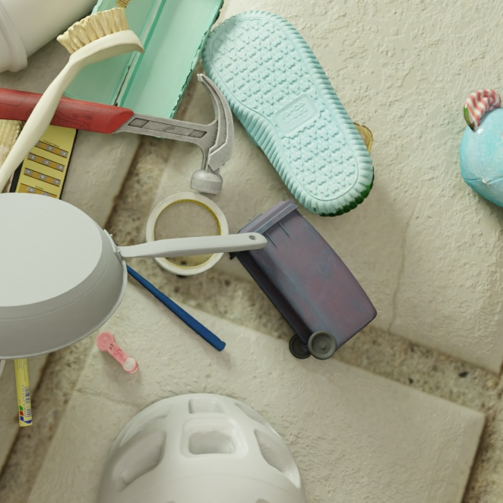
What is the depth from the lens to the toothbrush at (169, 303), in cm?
78.3
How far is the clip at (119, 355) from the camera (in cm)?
76.0
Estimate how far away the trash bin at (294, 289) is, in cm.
76.3
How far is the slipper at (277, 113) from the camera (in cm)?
77.8
